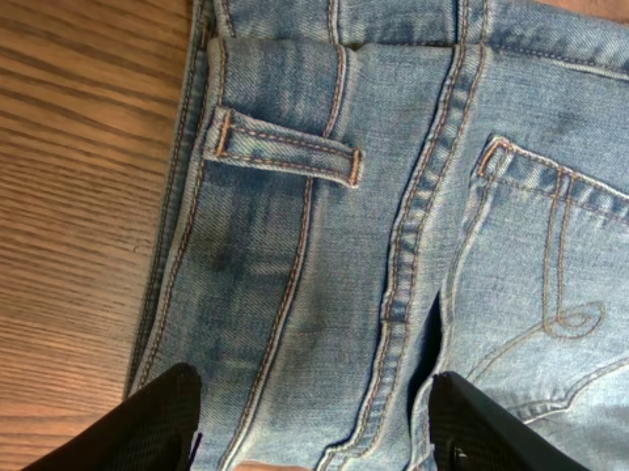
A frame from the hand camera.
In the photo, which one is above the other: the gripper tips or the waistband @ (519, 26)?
The waistband @ (519, 26)
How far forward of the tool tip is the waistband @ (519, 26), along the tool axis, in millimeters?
91 millimeters
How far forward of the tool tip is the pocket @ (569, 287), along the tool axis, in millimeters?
85 millimeters
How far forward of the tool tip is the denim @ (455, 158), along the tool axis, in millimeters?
64 millimeters
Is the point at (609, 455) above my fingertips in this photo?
No
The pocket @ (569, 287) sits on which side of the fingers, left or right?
Right
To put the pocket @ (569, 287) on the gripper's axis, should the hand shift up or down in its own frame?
Down
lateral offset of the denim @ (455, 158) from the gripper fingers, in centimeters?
Right 5 centimeters
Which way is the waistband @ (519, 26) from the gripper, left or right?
Right
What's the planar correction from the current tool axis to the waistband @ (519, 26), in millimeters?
Right 70 millimeters, up 73 millimeters
